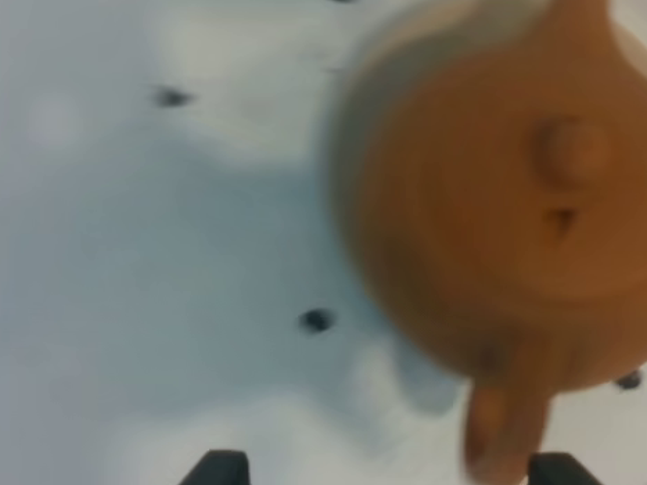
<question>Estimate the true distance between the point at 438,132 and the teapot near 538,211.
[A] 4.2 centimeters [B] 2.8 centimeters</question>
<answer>B</answer>
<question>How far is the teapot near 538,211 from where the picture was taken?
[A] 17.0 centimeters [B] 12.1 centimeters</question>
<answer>A</answer>
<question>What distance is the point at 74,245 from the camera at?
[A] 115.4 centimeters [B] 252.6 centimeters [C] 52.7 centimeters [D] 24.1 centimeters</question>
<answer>D</answer>
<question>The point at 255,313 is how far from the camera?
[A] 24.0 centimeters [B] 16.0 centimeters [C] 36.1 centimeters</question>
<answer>A</answer>
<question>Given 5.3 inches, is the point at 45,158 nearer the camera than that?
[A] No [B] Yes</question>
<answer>A</answer>
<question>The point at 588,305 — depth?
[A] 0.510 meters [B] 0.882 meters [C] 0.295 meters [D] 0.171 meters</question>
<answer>D</answer>
